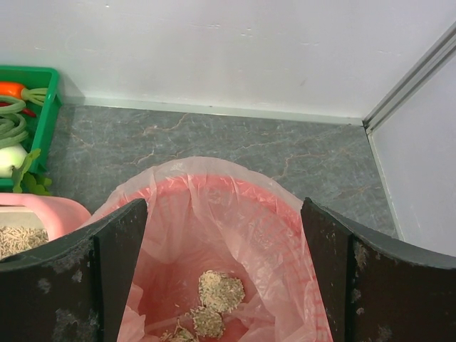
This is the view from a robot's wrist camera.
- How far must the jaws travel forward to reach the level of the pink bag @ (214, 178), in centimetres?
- approx. 10 cm
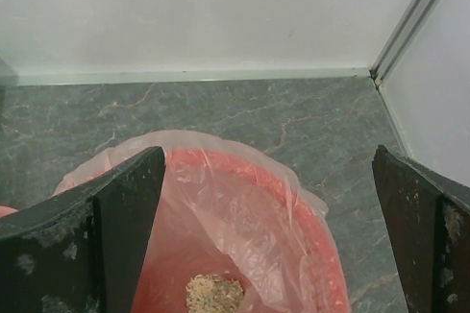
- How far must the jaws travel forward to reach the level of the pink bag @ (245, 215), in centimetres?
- approx. 7 cm
